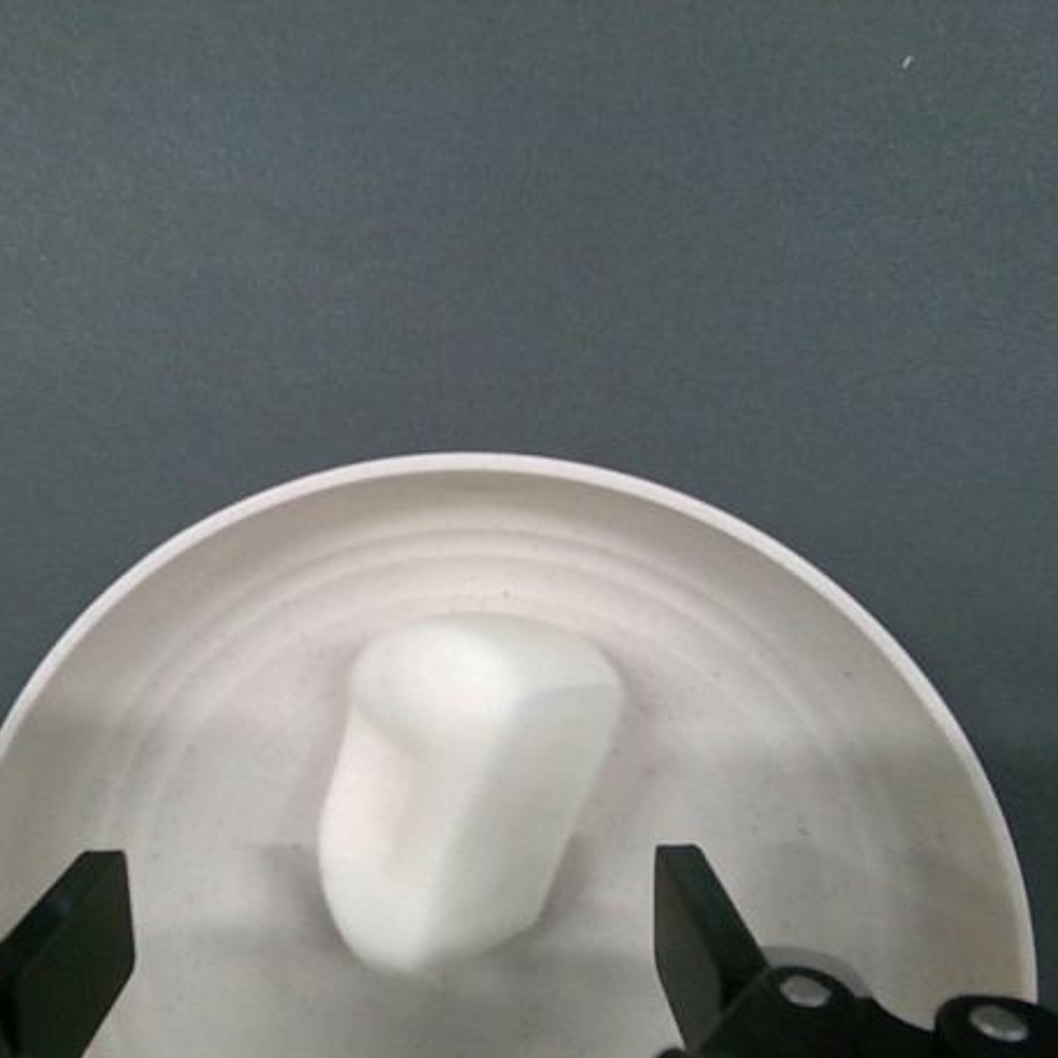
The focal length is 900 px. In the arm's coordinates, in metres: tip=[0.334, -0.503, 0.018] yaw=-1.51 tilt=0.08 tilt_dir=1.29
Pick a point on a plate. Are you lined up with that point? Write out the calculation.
Plate: pixel (168, 676)
Spot straight below the gripper: (405, 877)
Gap right in the image: about -0.048 m
Gap up in the image: about 0.040 m
Image right, in the arm's axes = (cos(yaw), sin(yaw)) = (cos(-1.51), sin(-1.51)) = (0.061, -0.998)
Image up, in the arm's axes = (-sin(yaw), cos(yaw)) = (0.998, 0.061)
Move = gap right * image right + gap up * image up = -0.048 * (0.061, -0.998) + 0.040 * (0.998, 0.061) = (0.037, 0.050) m
New position = tip + move = (0.334, -0.503) + (0.037, 0.050) = (0.371, -0.453) m
Distance to move = sqrt(0.037^2 + 0.050^2) = 0.062 m
Lined up (within 0.02 m)? 0.062 >= 0.02, so no
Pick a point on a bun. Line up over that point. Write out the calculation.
Bun: pixel (465, 794)
Spot straight below the gripper: (405, 877)
Gap right in the image: about 0.012 m
Gap up in the image: about 0.017 m
Image right, in the arm's axes = (cos(yaw), sin(yaw)) = (cos(-1.51), sin(-1.51)) = (0.061, -0.998)
Image up, in the arm's axes = (-sin(yaw), cos(yaw)) = (0.998, 0.061)
Move = gap right * image right + gap up * image up = 0.012 * (0.061, -0.998) + 0.017 * (0.998, 0.061) = (0.018, -0.011) m
New position = tip + move = (0.334, -0.503) + (0.018, -0.011) = (0.352, -0.514) m
Distance to move = sqrt(0.018^2 + (-0.011)^2) = 0.021 m
Lined up before the move (within 0.02 m)? 0.021 >= 0.02, so no
